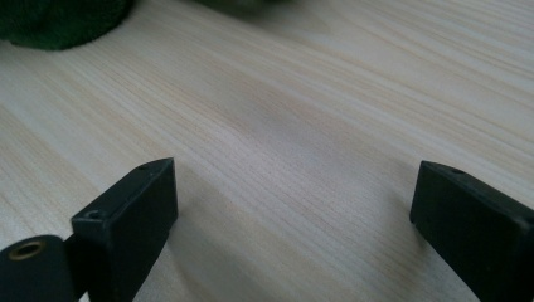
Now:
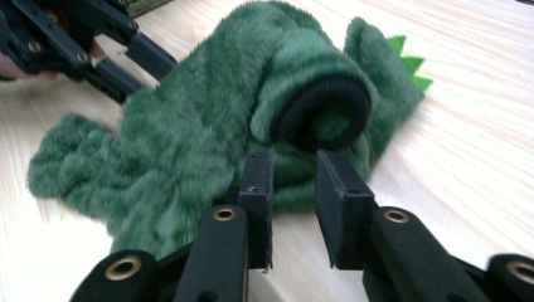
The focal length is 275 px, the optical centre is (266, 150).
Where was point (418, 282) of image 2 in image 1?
on the gripper
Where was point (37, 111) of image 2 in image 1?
out of view
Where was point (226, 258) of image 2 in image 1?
on the gripper
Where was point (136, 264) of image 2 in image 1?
on the gripper
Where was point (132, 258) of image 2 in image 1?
on the gripper
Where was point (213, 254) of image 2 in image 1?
on the gripper
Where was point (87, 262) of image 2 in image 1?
out of view
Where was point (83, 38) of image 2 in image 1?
out of view
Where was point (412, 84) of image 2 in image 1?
out of view
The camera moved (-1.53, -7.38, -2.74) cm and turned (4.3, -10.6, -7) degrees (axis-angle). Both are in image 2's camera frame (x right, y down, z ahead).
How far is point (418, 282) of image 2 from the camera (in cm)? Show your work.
Same point in image 1: it moves with the camera, so can't triangulate
Depth by eye ≈ 4.9 cm
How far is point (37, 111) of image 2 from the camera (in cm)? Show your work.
Same point in image 1: out of view, so can't triangulate
Depth by eye ≈ 24.6 cm
